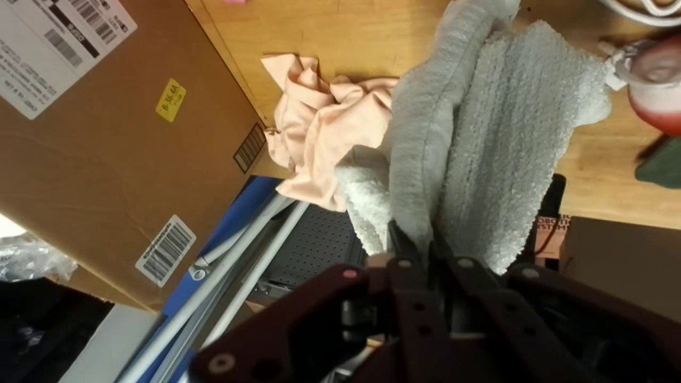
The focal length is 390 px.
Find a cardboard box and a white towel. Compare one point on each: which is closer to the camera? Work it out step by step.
Cardboard box: pixel (112, 169), depth ~ 40.6 cm
White towel: pixel (492, 102), depth ~ 17.4 cm
Depths: 17.4 < 40.6
Answer: white towel
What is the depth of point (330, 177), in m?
0.48
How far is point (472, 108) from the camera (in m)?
0.17
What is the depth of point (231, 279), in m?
1.32
